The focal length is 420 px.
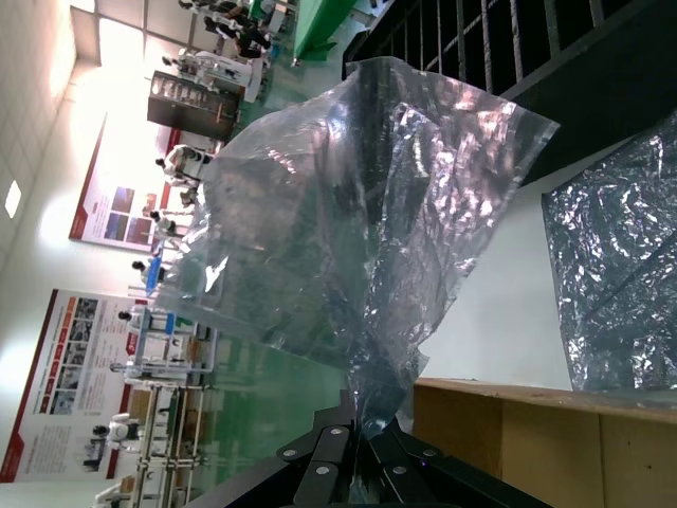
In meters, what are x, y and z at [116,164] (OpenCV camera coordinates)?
(-3.445, -1.376, 6.490)

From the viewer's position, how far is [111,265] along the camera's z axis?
20.387 ft

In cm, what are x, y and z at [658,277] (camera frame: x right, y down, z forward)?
(23.5, 1.9, 29.8)

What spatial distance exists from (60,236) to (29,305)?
104.8 centimetres

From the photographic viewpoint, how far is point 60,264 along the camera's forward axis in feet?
19.553

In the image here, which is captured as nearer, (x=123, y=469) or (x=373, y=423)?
(x=373, y=423)

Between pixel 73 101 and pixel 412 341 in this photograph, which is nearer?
pixel 412 341

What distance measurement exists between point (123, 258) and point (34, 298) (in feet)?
4.105

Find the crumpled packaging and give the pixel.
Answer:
(360, 222)

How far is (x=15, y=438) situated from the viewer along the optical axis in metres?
5.345

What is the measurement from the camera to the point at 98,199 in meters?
6.296

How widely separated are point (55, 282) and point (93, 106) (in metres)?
2.838

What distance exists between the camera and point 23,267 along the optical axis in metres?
5.779

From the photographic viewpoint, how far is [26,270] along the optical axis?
227.90 inches

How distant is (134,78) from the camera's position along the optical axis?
6.765 meters

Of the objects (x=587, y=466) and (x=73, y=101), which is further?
(x=73, y=101)

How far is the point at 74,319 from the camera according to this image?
5817 millimetres

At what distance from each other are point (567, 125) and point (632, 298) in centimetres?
14.6
